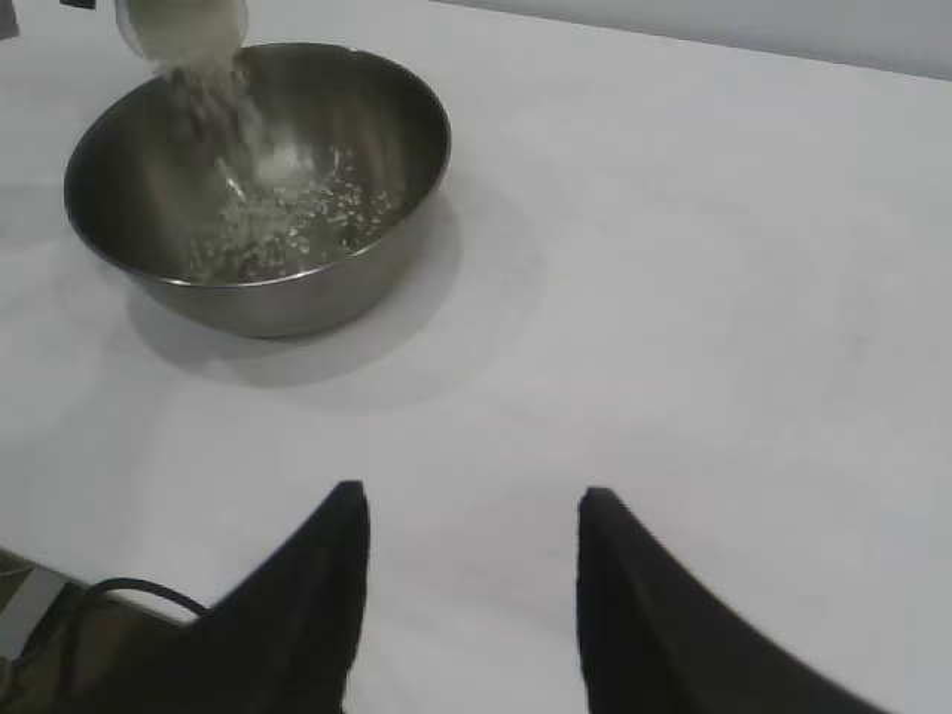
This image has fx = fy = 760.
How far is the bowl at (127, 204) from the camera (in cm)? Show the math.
Physical size ≈ 15.2 cm
Opposite edges: (94, 125), (422, 234)
Size in the image = √((422 - 94)² + (234 - 125)²) = 346 px
Distance = focal length · physical size / size in the image = 760 · 15.2 / 346 = 33.4 cm
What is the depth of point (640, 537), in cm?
10.4
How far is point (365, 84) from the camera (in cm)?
36.9
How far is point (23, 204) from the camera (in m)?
0.39
